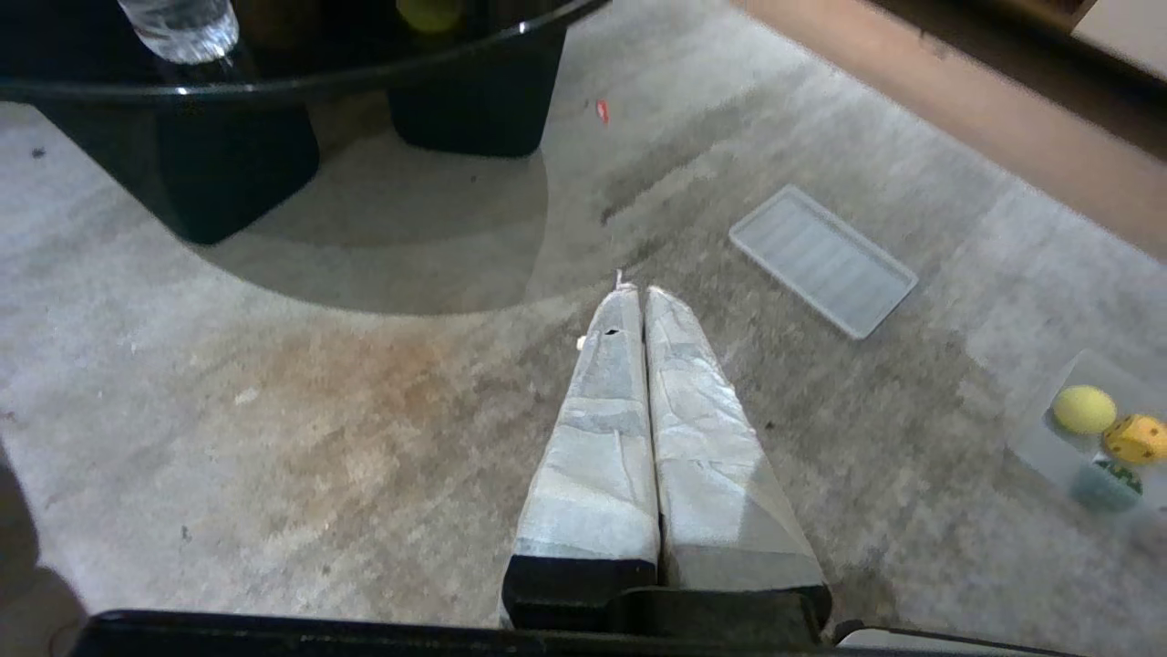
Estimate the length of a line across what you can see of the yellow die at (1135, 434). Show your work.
Actual size: about 6.5 cm
Endpoints: (1135, 414), (1135, 463)
Size in pixels = 463 - 414 = 49 px
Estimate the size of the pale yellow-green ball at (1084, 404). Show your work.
Actual size: about 6.6 cm
Endpoints: (1084, 385), (1084, 433)
Size in pixels = 433 - 385 = 48 px
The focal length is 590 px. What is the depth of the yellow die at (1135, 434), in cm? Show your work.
Depth = focal length * actual size / size in pixels = 590 * 6.5 / 49 = 78.3 cm
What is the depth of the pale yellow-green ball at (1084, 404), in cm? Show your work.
Depth = focal length * actual size / size in pixels = 590 * 6.6 / 48 = 81.1 cm
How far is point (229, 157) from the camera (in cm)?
78.9
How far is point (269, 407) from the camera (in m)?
0.743
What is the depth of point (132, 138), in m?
0.672
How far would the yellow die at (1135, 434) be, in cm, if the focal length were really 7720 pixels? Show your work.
Depth = focal length * actual size / size in pixels = 7720 * 6.5 / 49 = 1024.1 cm
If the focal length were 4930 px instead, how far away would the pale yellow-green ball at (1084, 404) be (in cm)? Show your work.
Depth = focal length * actual size / size in pixels = 4930 * 6.6 / 48 = 677.9 cm
